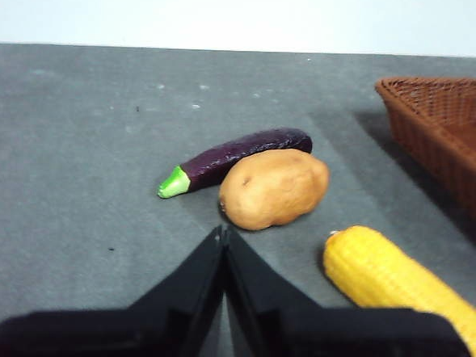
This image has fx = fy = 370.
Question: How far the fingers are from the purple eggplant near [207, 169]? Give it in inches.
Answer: Roughly 7.9 inches.

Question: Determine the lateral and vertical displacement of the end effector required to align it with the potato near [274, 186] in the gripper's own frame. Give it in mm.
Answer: Right: 39 millimetres, then down: 42 millimetres.

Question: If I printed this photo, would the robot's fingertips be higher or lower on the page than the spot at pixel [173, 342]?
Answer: Higher.

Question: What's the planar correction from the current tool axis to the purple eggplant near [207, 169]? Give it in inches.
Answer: Left: 0.6 inches, then down: 1.9 inches.

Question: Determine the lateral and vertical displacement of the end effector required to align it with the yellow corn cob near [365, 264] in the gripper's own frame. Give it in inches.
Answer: Right: 3.5 inches, then down: 2.8 inches.

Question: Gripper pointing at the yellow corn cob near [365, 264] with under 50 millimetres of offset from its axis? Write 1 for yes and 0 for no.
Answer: 0

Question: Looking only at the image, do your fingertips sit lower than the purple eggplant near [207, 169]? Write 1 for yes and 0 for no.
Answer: 1.

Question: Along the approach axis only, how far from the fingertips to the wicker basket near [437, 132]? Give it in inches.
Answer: Roughly 8.5 inches.

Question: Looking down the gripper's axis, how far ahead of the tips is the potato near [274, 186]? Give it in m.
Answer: Roughly 0.140 metres.

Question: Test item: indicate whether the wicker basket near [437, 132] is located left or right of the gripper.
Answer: Right.

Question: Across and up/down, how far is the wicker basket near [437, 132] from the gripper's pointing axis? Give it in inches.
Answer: Right: 7.8 inches, then down: 0.8 inches.

